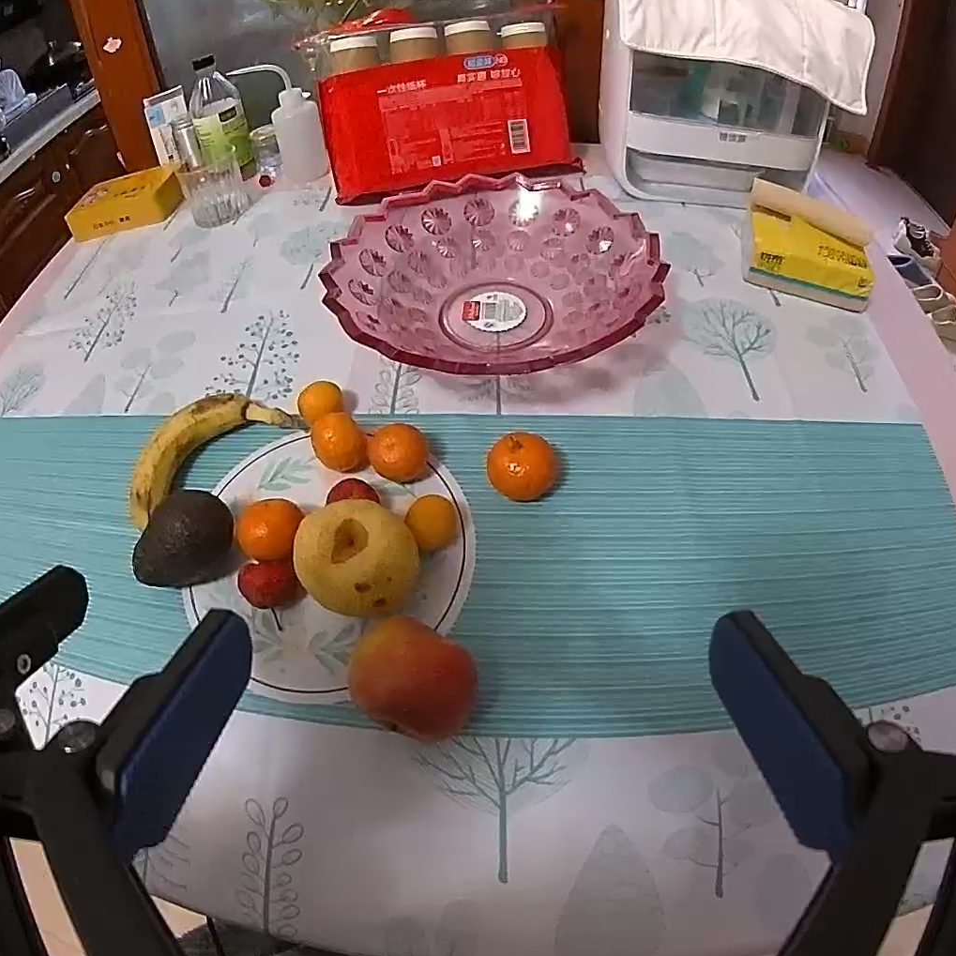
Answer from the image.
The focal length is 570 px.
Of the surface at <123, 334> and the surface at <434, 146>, the surface at <434, 146> is higher.
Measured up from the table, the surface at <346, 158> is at 6.2 cm.
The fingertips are 20.3 cm off the table.
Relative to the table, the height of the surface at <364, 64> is 16.2 cm.
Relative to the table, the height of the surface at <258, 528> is 3.5 cm.
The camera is 32.9 cm above the table.
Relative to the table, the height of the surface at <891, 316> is 0.0 cm.
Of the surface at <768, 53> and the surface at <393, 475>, the surface at <393, 475> is lower.
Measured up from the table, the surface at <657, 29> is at 21.8 cm.
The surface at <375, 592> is 4.5 cm above the table.
